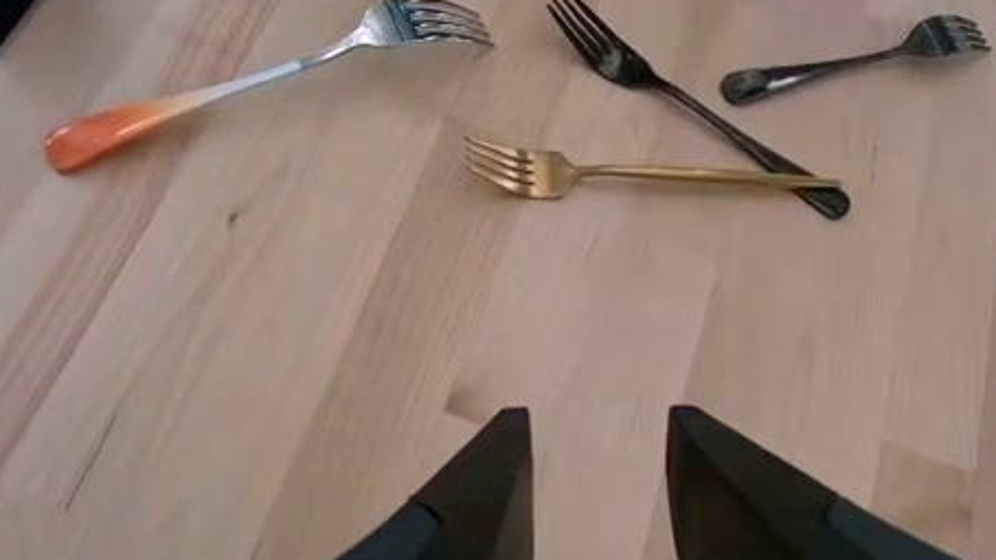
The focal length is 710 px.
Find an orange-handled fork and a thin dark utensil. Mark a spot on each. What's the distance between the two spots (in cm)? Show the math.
Orange-handled fork: at (409, 18), depth ≈ 31.5 cm
Thin dark utensil: at (946, 38), depth ≈ 38.4 cm
Difference in the image plane ≈ 28.3 cm
Depth difference = 38.4 − 31.5 = 6.9 cm
Straight-line distance = √(difference in the image plane² + depth difference²) = √(28.3² + 6.9²) = 29.1 cm
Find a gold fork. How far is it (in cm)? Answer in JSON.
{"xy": [532, 172], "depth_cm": 32.6}
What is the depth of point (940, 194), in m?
0.37
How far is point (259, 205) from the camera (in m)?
0.30
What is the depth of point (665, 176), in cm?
33.7
